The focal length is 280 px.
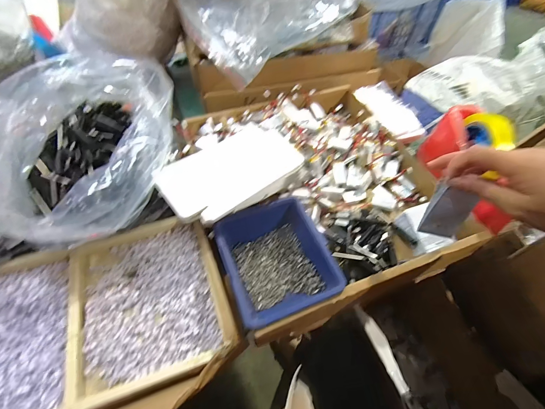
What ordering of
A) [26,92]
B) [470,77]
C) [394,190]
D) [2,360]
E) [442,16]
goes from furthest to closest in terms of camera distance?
[442,16], [470,77], [394,190], [26,92], [2,360]

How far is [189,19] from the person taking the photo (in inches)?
17.94

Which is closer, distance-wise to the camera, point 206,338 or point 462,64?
point 206,338

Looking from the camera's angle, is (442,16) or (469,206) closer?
(469,206)

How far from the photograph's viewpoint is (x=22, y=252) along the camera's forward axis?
0.357 m

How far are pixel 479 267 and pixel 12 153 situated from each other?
97.4 cm

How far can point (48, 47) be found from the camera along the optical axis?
550 millimetres

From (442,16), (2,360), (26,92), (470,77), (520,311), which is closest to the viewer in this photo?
(2,360)

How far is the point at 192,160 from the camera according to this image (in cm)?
38.5

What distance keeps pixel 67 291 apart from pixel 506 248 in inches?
34.38

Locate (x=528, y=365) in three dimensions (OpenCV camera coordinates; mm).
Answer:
(639, 402, 695)

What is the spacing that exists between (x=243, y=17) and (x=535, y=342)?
960mm

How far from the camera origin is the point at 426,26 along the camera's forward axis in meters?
1.435

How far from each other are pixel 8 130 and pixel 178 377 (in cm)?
32.6

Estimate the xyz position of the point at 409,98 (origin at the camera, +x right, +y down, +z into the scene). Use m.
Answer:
(0.540, -0.418, 1.097)

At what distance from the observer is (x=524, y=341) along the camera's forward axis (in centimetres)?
69.2

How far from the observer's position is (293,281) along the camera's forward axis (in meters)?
0.360

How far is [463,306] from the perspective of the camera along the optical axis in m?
0.799

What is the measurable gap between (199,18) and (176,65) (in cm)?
32.2

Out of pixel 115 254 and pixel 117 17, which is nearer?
pixel 115 254

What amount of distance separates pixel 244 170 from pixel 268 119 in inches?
5.17

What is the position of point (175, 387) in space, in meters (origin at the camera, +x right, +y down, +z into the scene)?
(-0.099, 0.188, 0.285)

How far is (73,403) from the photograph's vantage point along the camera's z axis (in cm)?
27.1
